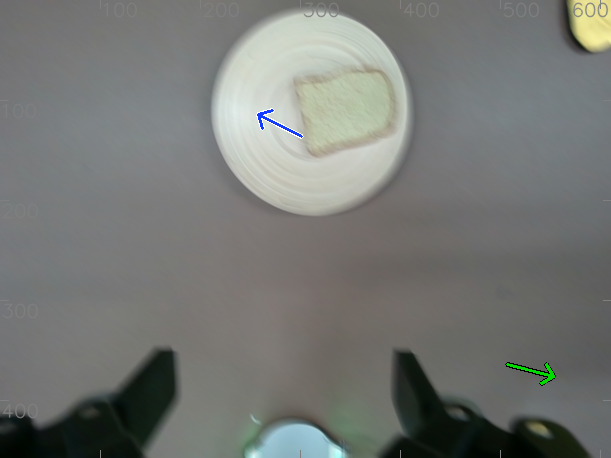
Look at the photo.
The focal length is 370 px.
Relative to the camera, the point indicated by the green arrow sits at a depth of 69.8 centimetres.
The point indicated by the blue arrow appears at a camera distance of 59.7 centimetres.
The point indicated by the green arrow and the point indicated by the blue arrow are 72.4 centimetres apart.
